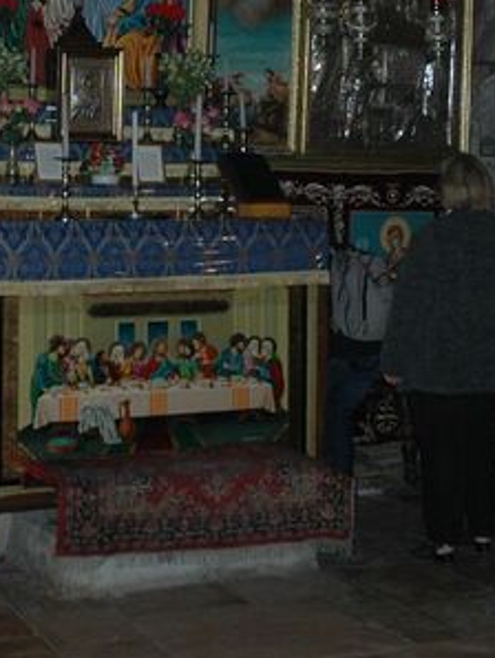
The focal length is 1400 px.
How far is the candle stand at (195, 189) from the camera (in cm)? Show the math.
Endpoints: (195, 158), (197, 218)
Real size ≈ 30.2 cm
Size in pixels = √((197 - 195)² + (218 - 158)²) = 60 px
Distance = focal length · real size / size in pixels = 1400 · 30.2 / 60 = 704.7 cm
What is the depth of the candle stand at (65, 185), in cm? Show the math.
Endpoints: (67, 153), (64, 222)
Real size ≈ 32.9 cm
Size in pixels = √((67 - 64)² + (222 - 153)²) = 69 px
Distance = focal length · real size / size in pixels = 1400 · 32.9 / 69 = 667.5 cm
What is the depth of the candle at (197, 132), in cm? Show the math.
Endpoints: (198, 94), (196, 162)
Real size ≈ 34.2 cm
Size in pixels = √((198 - 196)² + (162 - 94)²) = 68 px
Distance = focal length · real size / size in pixels = 1400 · 34.2 / 68 = 704.1 cm
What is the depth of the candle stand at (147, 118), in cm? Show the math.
Endpoints: (147, 87), (147, 143)
Real size ≈ 29.5 cm
Size in pixels = 143 - 87 = 56 px
Distance = focal length · real size / size in pixels = 1400 · 29.5 / 56 = 737.5 cm
